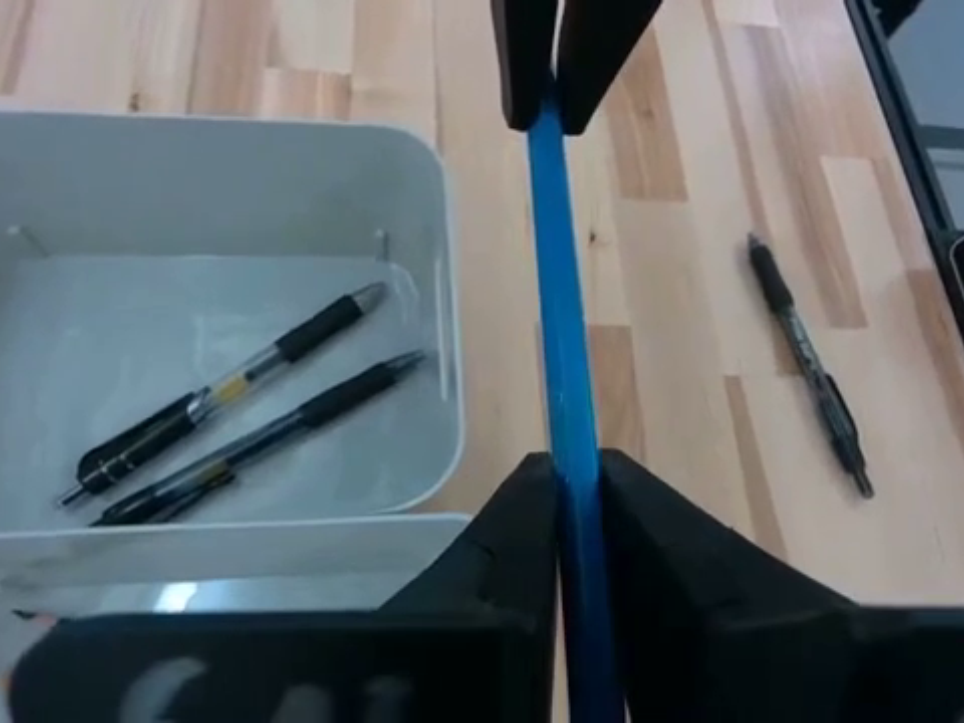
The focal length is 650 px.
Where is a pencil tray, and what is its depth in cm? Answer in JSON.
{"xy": [101, 250], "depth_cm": 27.8}
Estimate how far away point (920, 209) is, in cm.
37.3
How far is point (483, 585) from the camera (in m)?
0.06
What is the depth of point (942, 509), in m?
0.30
